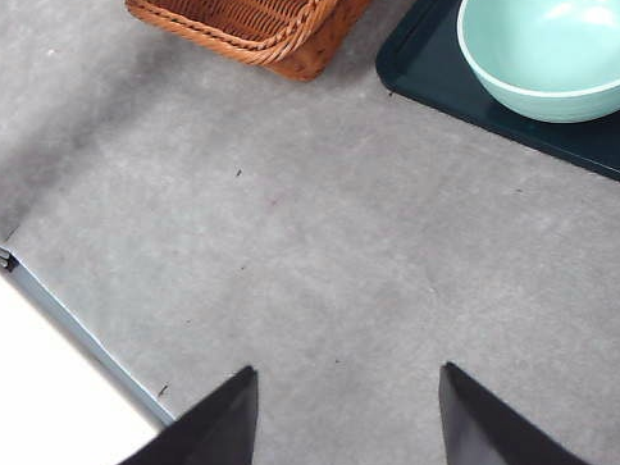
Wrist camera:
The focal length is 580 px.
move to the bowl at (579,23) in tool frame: Right by 14.3cm, up by 7.0cm, forward by 27.8cm
